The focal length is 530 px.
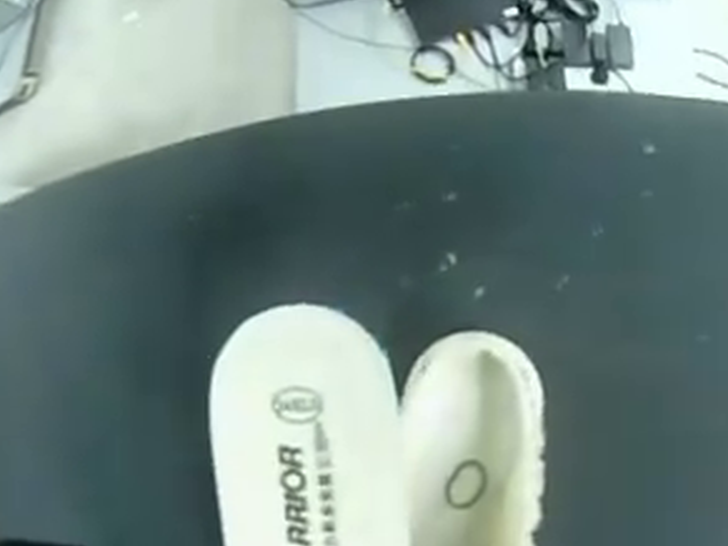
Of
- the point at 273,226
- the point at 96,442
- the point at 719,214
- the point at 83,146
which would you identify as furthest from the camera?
the point at 83,146

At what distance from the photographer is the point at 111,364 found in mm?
380

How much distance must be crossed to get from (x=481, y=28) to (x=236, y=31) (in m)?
0.606

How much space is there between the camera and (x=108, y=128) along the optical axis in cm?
132.0

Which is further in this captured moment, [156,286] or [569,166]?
[156,286]

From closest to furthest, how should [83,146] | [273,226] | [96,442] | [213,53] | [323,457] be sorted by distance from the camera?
[323,457] < [273,226] < [96,442] < [213,53] < [83,146]

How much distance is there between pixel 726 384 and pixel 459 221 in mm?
189

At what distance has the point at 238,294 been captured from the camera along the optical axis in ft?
1.143

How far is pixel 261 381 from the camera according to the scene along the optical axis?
0.168 meters

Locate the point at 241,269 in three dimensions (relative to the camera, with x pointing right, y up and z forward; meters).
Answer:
(-0.081, 0.004, 0.348)

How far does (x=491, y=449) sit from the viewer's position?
0.284 m

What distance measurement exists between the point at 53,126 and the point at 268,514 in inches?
64.46

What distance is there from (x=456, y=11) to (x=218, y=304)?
84.8cm

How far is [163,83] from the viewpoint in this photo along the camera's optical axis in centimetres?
126.8

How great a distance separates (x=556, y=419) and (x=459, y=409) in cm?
6.0

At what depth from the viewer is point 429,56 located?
985 millimetres

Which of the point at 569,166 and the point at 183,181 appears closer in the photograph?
the point at 569,166

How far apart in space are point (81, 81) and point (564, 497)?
163.3 cm

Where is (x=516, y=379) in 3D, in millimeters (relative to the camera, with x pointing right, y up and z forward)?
(75, -51, 250)

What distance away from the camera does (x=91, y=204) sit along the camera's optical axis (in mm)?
395

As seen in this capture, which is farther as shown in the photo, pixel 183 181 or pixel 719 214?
pixel 183 181

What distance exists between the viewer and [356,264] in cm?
32.5

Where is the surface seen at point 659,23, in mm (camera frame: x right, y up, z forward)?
(571, 549, 874)
